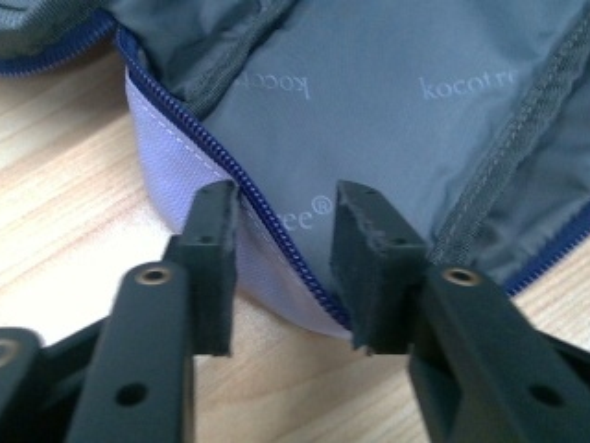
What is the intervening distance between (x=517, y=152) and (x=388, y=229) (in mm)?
76

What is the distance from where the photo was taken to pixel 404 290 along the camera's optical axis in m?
0.077

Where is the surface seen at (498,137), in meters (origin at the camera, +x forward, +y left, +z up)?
(0.133, -0.064, 0.027)

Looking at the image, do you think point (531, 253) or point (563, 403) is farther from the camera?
point (531, 253)

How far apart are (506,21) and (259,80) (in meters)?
0.092

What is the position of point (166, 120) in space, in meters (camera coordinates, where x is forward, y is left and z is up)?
(0.105, 0.035, 0.027)

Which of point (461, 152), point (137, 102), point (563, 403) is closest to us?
point (563, 403)

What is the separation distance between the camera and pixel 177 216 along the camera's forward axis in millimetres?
107

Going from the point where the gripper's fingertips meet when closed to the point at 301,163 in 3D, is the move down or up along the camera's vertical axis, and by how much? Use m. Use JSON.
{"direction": "up", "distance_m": 0.020}

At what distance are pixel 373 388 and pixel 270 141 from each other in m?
0.080

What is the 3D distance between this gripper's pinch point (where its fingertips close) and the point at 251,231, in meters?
0.016

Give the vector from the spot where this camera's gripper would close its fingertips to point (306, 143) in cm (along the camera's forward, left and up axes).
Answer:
(1.5, -0.4, 2.7)

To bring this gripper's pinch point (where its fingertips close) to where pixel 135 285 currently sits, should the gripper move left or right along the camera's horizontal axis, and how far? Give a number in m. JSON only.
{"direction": "left", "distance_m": 0.027}

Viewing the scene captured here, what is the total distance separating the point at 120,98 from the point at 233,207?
76mm

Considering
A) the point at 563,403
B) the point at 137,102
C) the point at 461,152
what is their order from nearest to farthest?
1. the point at 563,403
2. the point at 137,102
3. the point at 461,152

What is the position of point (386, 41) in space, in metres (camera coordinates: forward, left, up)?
(0.142, -0.031, 0.063)

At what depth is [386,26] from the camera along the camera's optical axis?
144mm

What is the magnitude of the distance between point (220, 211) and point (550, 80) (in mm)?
123

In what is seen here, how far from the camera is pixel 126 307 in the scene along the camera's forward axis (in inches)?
2.45

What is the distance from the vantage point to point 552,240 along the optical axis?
119mm

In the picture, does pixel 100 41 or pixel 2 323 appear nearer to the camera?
pixel 2 323

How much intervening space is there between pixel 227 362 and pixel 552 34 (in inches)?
6.13

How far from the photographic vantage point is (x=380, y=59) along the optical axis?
14.0 centimetres

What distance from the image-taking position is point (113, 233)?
0.120 metres

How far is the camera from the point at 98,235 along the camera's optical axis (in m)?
0.120

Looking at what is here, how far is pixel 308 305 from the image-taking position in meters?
0.102

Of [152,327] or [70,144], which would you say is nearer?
[152,327]
